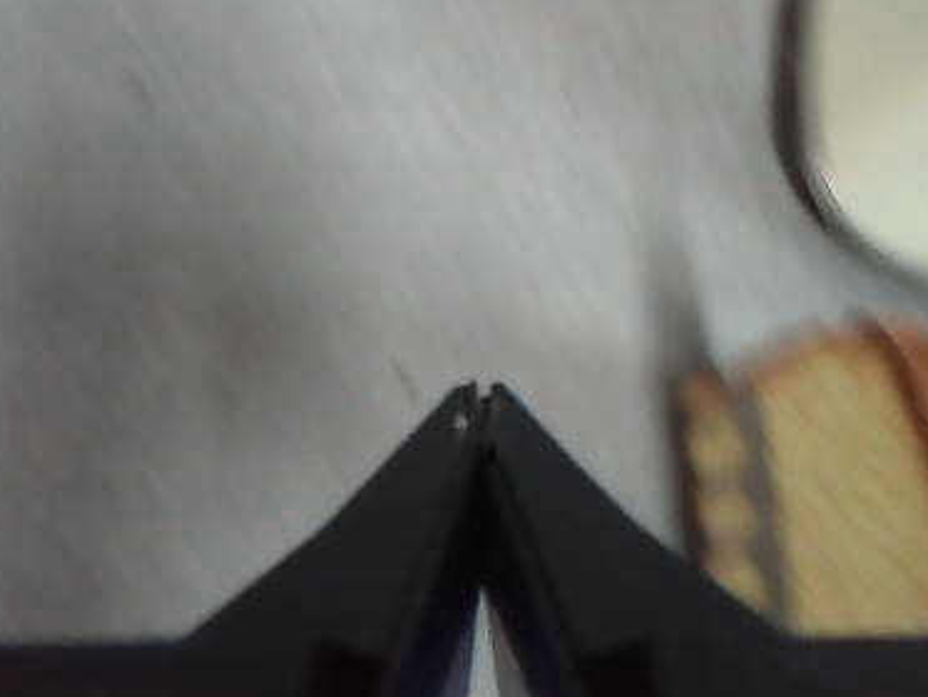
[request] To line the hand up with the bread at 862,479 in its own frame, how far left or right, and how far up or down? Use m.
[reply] right 0.087 meters / down 0.079 meters
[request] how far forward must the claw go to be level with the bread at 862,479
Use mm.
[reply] approximately 103 millimeters
